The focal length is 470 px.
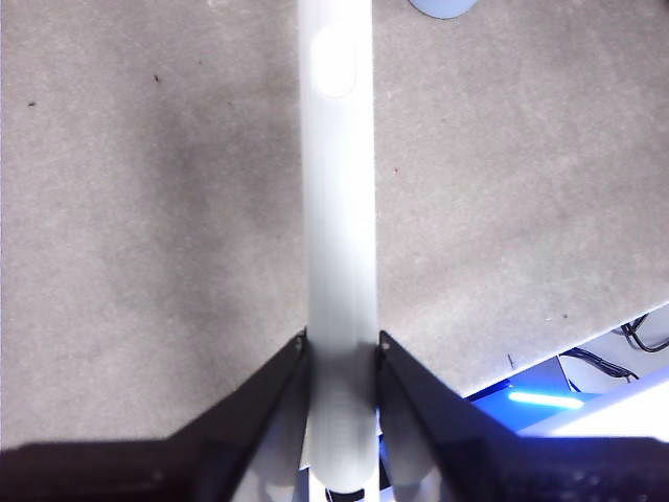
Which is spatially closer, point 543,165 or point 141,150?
point 141,150

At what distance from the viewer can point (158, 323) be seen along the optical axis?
0.892ft

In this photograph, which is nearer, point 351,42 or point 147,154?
point 351,42

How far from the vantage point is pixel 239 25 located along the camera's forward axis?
0.304 metres

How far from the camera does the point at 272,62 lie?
304mm

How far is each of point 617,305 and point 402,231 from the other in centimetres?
15.1

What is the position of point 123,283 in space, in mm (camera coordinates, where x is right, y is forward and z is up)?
(-125, 272, -18)

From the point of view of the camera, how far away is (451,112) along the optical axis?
0.316 meters

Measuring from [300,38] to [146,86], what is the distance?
21.0 centimetres

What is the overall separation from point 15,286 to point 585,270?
13.62 inches

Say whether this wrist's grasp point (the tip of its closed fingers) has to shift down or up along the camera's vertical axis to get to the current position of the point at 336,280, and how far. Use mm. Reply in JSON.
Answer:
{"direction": "up", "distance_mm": 20}

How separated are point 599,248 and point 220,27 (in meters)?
0.286

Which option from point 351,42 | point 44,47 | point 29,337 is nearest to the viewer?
point 351,42

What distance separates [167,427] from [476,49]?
1.007ft

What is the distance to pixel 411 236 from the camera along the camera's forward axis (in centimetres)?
30.0

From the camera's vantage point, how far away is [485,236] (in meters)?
0.307

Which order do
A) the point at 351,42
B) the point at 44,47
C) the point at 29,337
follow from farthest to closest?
the point at 44,47 > the point at 29,337 > the point at 351,42

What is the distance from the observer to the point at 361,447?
0.116 m

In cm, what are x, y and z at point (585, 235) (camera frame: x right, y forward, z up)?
(16.2, 31.7, 1.1)

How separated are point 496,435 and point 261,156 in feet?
0.816

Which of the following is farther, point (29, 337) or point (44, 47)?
point (44, 47)

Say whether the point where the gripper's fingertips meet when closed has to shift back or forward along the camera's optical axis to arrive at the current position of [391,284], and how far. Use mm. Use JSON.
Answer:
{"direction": "forward", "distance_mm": 161}

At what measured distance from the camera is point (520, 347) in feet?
0.987

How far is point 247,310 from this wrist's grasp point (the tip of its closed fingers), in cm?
15.7

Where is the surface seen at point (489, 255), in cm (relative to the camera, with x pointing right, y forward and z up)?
(9.5, 30.6, -0.3)

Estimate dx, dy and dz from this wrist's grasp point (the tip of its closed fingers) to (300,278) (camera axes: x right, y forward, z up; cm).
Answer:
(-2.5, 15.4, 1.1)

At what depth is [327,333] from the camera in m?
0.116
